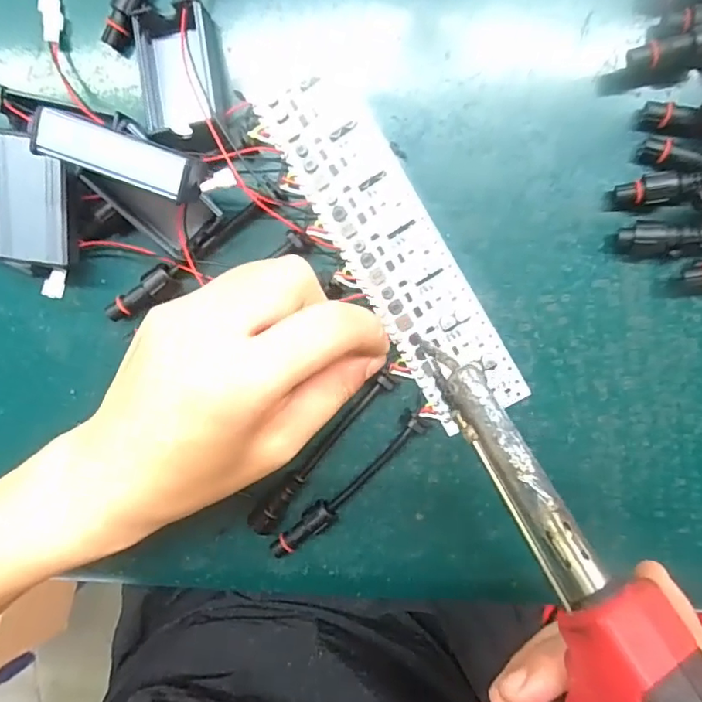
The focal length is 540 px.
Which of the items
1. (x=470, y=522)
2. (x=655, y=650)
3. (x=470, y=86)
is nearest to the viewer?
(x=655, y=650)

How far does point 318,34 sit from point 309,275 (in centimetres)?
10.9

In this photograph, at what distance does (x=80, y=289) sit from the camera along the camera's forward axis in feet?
0.824

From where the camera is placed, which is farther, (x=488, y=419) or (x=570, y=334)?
(x=570, y=334)

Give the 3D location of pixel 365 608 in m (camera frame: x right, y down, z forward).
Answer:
(0.010, 0.171, 0.360)

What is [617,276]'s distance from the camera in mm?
236

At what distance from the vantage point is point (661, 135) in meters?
0.222

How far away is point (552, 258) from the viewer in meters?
0.236

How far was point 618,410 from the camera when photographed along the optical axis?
243 millimetres

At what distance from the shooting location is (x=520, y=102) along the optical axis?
22.8 cm

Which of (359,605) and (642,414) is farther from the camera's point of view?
(359,605)

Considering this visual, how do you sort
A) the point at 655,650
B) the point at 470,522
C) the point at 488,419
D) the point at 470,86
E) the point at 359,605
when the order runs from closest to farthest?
the point at 655,650 → the point at 488,419 → the point at 470,86 → the point at 470,522 → the point at 359,605

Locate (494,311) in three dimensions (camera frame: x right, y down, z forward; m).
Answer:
(0.064, -0.018, 0.242)

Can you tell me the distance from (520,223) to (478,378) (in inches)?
3.16

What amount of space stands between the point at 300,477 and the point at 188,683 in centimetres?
16.3

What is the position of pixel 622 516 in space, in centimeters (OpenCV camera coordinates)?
(12.5, 7.6, 25.0)

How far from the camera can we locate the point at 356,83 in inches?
9.04

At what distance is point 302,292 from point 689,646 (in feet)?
0.533

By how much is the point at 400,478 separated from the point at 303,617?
0.498 feet

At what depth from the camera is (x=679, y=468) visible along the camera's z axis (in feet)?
0.802

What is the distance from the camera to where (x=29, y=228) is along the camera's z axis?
8.78 inches

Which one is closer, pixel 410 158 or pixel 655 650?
pixel 655 650

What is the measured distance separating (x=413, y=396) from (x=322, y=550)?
3.44 inches
